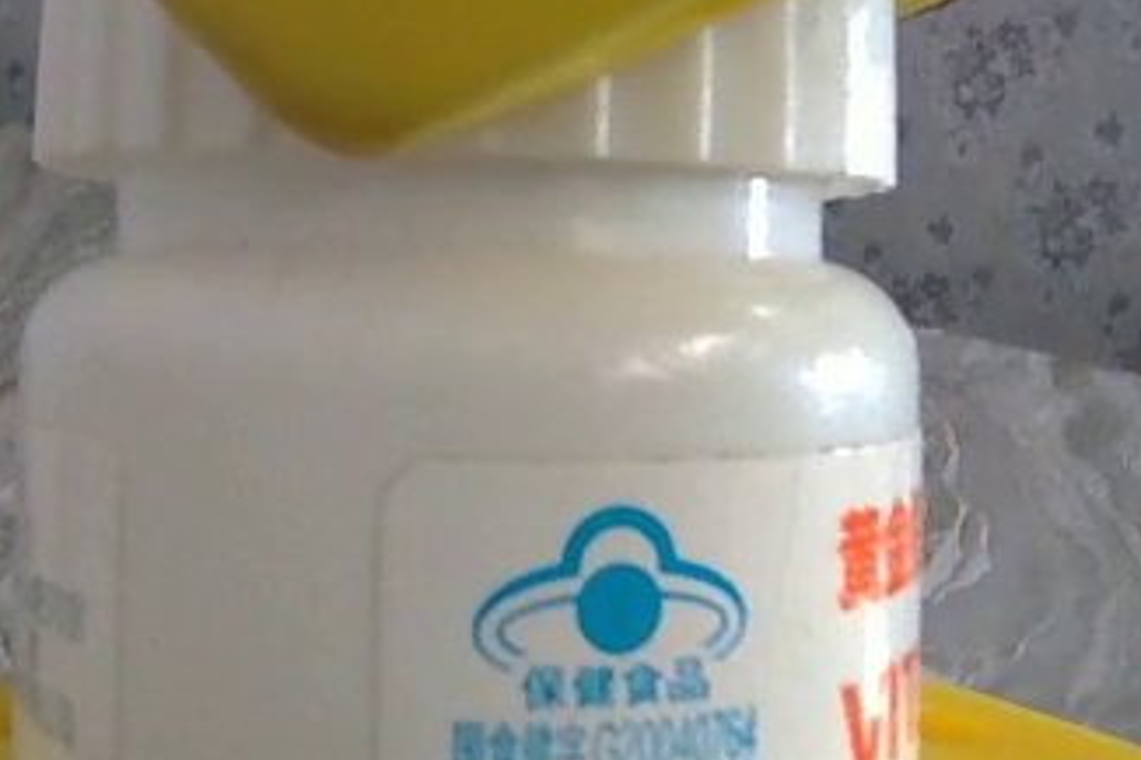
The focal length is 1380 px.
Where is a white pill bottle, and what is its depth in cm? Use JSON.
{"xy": [348, 534], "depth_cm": 5.5}
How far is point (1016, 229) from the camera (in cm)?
65.0
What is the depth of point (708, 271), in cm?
6.0
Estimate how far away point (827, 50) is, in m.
0.063
